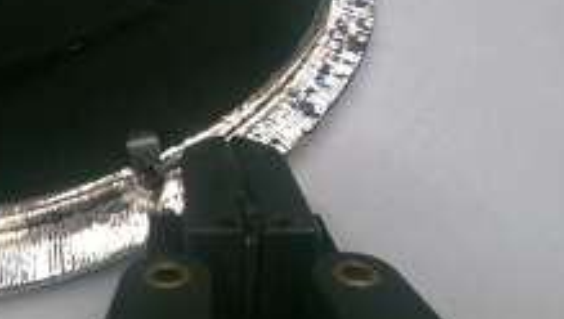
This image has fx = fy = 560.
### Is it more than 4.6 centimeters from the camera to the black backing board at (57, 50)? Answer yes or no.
yes

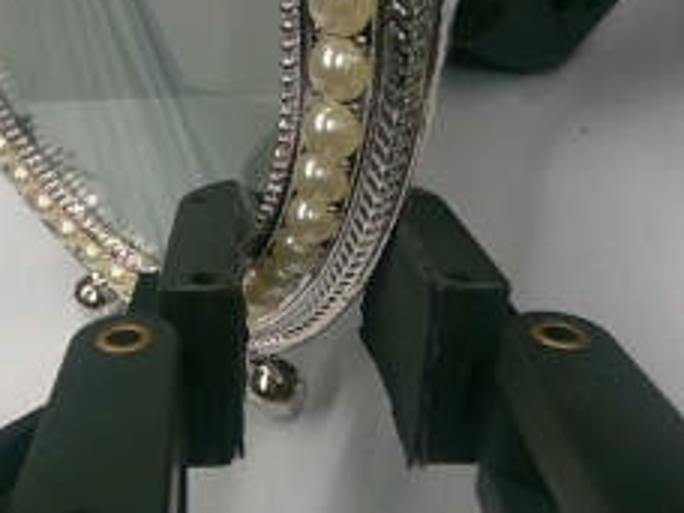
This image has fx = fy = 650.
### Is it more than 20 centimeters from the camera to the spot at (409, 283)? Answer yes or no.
no

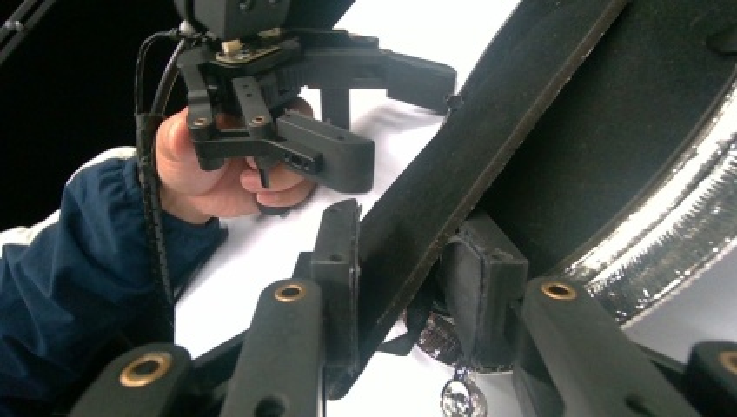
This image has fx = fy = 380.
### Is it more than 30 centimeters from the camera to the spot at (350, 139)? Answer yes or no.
no

